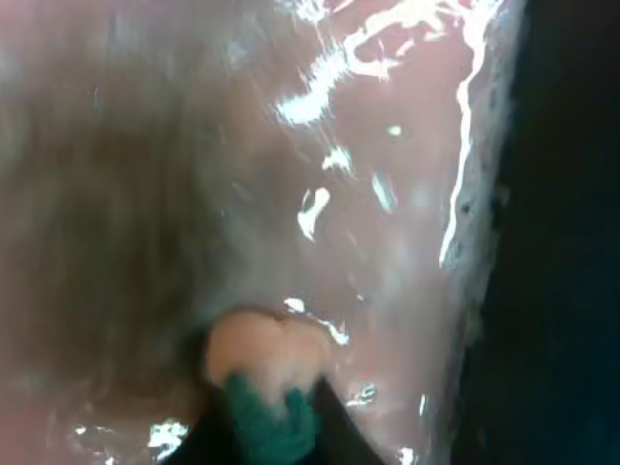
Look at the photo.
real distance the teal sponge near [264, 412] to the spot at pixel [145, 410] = 4 centimetres
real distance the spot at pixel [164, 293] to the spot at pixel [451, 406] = 7 centimetres
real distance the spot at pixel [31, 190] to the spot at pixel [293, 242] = 5 centimetres
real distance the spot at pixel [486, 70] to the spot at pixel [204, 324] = 8 centimetres
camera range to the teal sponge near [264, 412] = 7 centimetres
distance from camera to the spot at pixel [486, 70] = 9 centimetres
